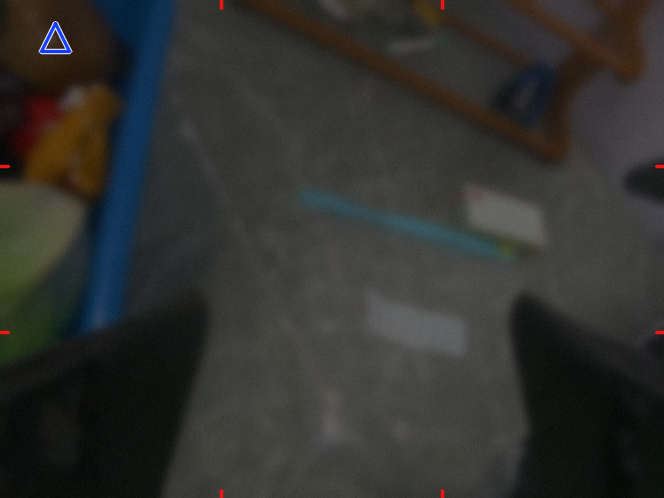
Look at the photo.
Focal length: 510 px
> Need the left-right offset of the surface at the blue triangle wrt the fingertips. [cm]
Just about 21.3 cm to the left.
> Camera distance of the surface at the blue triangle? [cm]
It's 33.6 cm away.
